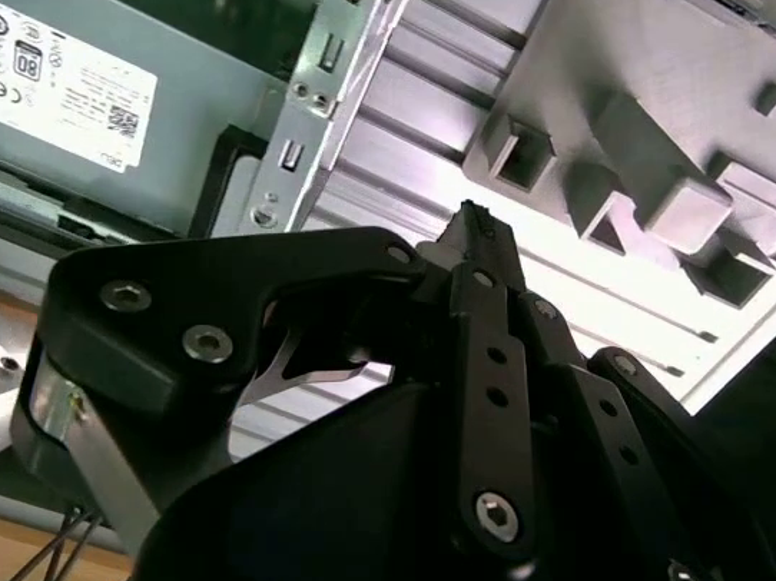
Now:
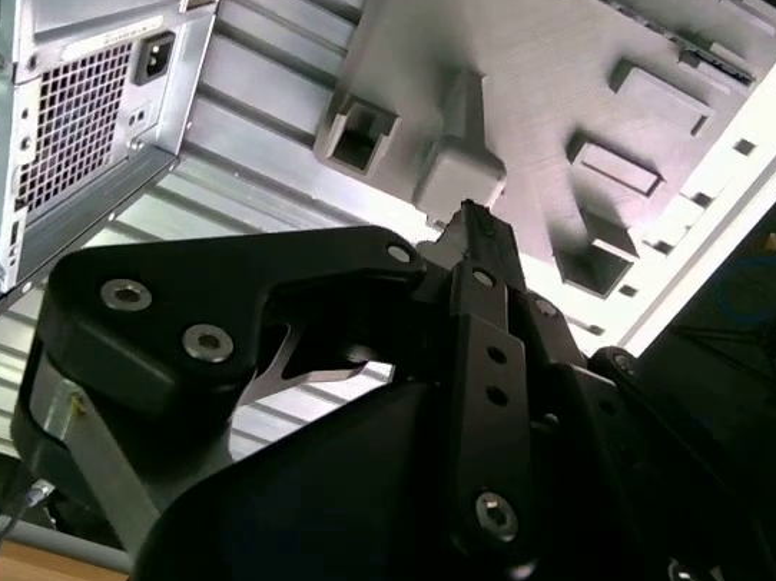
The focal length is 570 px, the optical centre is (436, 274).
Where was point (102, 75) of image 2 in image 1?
hidden
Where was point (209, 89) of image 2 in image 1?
[368, 109]
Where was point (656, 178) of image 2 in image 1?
out of view
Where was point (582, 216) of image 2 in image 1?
[717, 231]
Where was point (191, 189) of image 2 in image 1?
[333, 202]
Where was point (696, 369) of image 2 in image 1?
hidden
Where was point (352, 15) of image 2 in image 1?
[516, 40]
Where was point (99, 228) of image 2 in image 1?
hidden
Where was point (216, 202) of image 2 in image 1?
[359, 216]
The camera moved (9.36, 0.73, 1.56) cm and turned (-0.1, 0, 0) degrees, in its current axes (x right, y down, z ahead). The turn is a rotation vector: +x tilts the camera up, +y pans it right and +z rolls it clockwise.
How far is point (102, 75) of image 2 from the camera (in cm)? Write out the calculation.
Same point in image 1: hidden, so can't triangulate
Depth ≈ 24.8 cm
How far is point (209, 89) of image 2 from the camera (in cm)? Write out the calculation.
Same point in image 1: (368, 109)
Lens distortion: small
Without the rotation = (368, 109) rotated by (0.1, 0, 0) degrees = (368, 108)
Shift in x = 368 − 209 = 159 px
Pixels from centre = 368 − 436 = -68 px
Depth = (focal length × move right − pixels from centre × move ahead) ÷ shift = (570 × 9.36 − (-68) × 1.56) ÷ 159 = (5335.2 − (-106.08)) ÷ 159 = 5441.28 ÷ 159 = 34.2 cm
